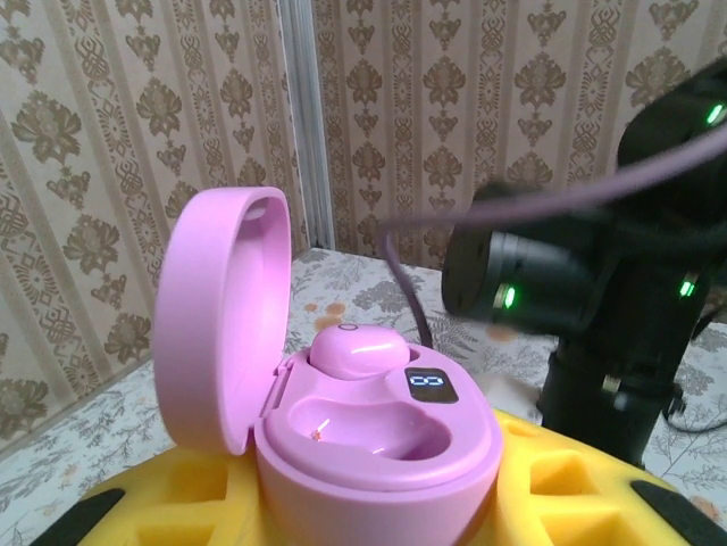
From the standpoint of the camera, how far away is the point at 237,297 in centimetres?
8.2

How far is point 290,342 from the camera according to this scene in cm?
59.6

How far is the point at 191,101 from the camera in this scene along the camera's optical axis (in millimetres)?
614

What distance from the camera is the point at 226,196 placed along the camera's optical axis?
0.061 meters

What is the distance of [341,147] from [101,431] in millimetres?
584

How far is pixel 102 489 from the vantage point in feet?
0.202

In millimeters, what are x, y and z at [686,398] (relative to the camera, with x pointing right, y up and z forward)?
(340, -133, 466)

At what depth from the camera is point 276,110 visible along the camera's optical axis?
2.511 feet

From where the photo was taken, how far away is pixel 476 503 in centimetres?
5.9

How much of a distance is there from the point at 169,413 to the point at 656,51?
68.2 cm

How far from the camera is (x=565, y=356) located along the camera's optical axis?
23.5 cm

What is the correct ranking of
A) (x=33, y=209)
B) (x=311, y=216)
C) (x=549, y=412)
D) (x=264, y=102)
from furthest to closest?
1. (x=311, y=216)
2. (x=264, y=102)
3. (x=33, y=209)
4. (x=549, y=412)

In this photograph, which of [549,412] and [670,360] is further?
[549,412]

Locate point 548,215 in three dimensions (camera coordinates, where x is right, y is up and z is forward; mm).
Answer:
(77, 25, 189)

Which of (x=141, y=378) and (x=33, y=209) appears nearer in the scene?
(x=33, y=209)

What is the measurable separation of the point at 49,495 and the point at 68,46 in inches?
17.91

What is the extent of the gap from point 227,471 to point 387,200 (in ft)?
2.549

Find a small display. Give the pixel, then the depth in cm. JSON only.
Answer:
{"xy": [432, 385], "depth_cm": 8.1}

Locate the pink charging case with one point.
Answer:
(381, 455)
